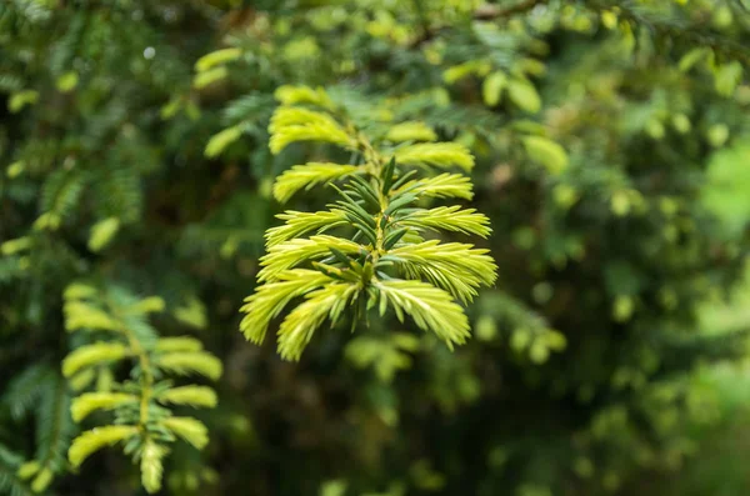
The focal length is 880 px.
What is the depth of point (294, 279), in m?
0.295
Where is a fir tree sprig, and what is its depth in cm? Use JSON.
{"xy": [368, 229], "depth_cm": 31.1}
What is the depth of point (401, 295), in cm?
29.0
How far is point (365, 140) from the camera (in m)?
0.395
